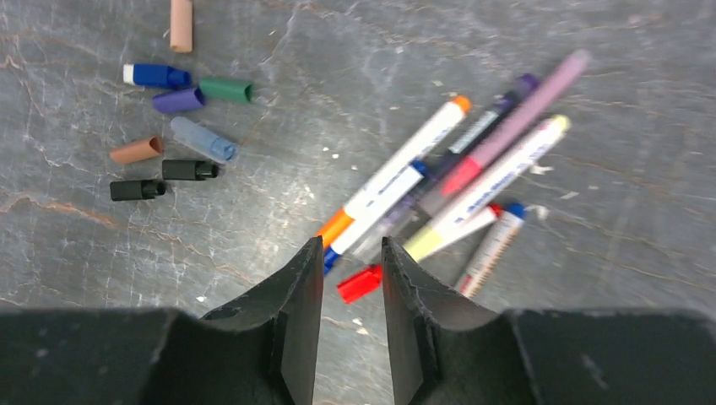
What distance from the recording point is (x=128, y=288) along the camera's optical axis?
0.826 feet

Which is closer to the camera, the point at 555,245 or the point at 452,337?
the point at 452,337

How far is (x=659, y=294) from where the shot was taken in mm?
203

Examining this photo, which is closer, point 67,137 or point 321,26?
point 321,26

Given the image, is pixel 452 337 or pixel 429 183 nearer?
pixel 452 337

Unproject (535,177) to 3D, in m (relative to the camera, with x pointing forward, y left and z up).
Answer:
(0.207, -0.103, 0.015)

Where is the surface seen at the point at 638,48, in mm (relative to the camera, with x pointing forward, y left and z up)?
(195, -152, 84)

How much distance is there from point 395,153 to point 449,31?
0.075 metres

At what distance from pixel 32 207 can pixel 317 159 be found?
212mm

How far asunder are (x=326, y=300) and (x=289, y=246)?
42 millimetres

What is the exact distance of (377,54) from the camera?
215 mm

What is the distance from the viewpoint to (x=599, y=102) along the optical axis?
19.9 centimetres

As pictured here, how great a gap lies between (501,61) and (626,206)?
10.7 cm

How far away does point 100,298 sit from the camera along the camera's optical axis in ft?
0.839

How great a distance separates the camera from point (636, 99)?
19.7cm

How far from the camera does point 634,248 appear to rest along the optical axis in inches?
7.99

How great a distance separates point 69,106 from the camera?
0.247m

